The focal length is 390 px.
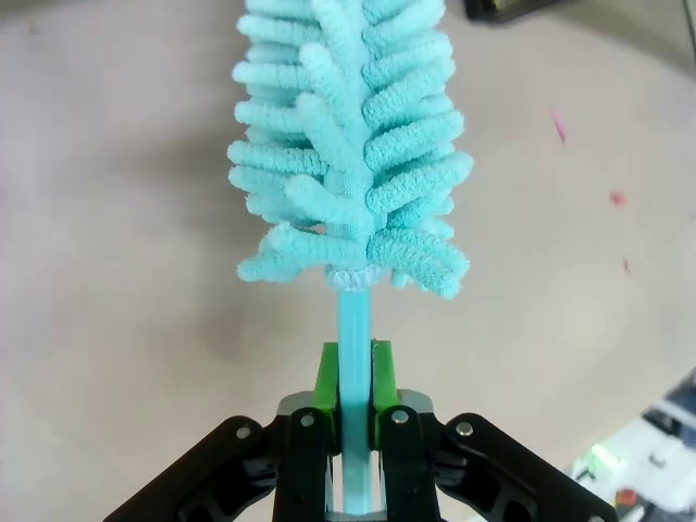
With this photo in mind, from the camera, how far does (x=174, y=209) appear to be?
0.184 metres

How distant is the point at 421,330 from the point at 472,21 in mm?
206

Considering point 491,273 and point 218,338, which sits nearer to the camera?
point 218,338

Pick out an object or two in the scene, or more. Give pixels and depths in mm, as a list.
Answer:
- teal duster (349, 140): 96 mm

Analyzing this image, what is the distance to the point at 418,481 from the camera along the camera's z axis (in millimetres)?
85

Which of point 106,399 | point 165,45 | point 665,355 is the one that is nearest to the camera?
point 165,45

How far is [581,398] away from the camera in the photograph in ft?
1.105

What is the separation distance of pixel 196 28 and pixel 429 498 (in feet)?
0.714

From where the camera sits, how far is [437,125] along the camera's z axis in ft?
0.320

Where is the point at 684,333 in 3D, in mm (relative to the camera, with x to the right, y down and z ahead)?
(486, 96, 414)

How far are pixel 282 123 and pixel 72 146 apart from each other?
0.457 feet

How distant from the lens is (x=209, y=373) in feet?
0.684

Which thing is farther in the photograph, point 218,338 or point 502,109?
point 502,109

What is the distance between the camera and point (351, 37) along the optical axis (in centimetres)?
8.9

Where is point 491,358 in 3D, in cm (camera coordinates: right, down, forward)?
(10.6, 6.8, 27.6)

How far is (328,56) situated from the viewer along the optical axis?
8.7 centimetres

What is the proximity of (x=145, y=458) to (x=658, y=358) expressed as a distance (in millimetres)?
566

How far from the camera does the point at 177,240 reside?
0.188 metres
